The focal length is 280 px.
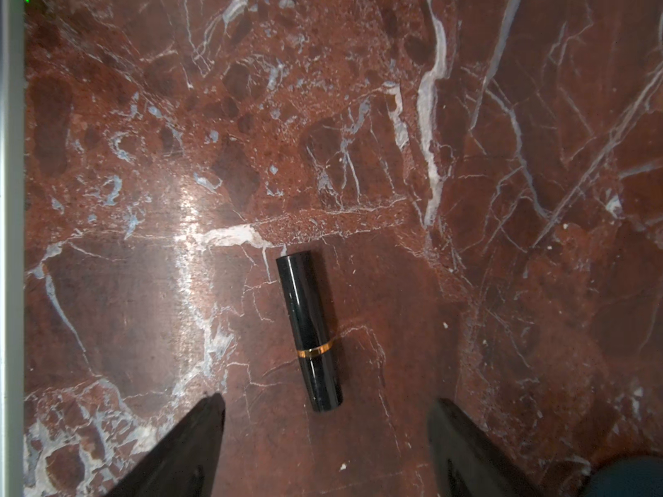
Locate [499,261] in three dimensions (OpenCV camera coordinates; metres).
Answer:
(0.100, 0.008, 0.171)

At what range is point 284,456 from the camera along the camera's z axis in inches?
6.31

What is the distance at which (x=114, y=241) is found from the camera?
0.153 m

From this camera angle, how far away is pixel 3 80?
14.8cm

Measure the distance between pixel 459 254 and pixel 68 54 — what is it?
0.247 metres

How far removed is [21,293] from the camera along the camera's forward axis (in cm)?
14.9

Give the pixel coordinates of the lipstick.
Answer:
(308, 332)

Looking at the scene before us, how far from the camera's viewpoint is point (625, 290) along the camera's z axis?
0.177 metres

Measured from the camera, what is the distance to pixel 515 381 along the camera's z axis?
0.171 metres

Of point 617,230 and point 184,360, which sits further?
point 617,230

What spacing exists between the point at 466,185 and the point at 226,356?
0.553ft

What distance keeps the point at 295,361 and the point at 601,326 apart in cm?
18.6

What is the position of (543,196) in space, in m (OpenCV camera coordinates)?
(0.127, -0.029, 0.173)

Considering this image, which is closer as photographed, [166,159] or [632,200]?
[166,159]

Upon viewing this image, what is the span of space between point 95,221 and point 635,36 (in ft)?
1.099

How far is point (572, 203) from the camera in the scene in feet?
0.571

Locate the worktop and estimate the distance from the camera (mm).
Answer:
(494,215), 170 mm

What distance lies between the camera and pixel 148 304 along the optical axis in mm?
155
